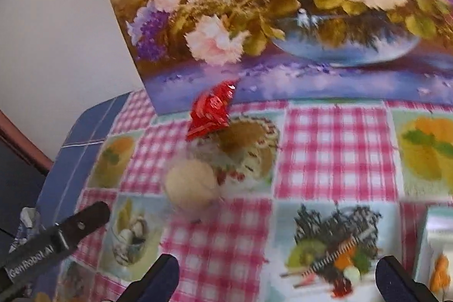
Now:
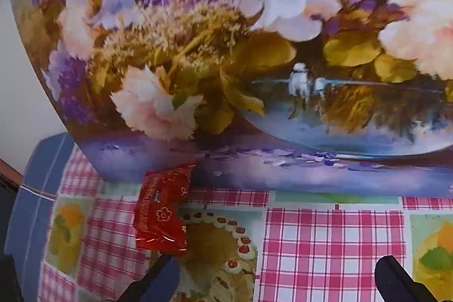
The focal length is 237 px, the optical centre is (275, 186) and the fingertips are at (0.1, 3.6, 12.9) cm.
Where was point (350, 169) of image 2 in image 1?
[341, 75]
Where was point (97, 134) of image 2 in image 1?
[164, 67]
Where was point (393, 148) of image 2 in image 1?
[365, 57]
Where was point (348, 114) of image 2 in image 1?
[333, 36]
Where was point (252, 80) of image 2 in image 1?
[278, 19]
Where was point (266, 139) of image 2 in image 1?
[286, 56]
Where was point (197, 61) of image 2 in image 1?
[247, 10]
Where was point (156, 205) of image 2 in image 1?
[211, 97]
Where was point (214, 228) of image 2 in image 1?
[249, 123]
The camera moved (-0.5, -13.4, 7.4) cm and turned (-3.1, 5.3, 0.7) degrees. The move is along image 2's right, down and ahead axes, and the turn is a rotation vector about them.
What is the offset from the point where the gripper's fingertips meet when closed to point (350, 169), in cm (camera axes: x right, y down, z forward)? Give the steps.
Same point in image 1: (341, 75)
Lens distortion: too large to triangulate
Estimated depth ≈ 18.0 cm
Right of the camera ≈ 5.9 cm
Down from the camera ≈ -1.3 cm
Offset = (right, down, depth) − fingertips = (5.9, -1.3, 18.0) − (0.1, 3.6, 12.9) = (5.8, -4.9, 5.1) cm
Between the fingers? no
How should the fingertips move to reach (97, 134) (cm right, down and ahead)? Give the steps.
Same point in image 1: (164, 67)
Lens distortion: too large to triangulate
Estimated depth ≈ 19.2 cm
Right of the camera ≈ -18.6 cm
Down from the camera ≈ -5.5 cm
Offset = (right, down, depth) − fingertips = (-18.6, -5.5, 19.2) − (0.1, 3.6, 12.9) = (-18.7, -9.1, 6.3) cm
Between the fingers? no
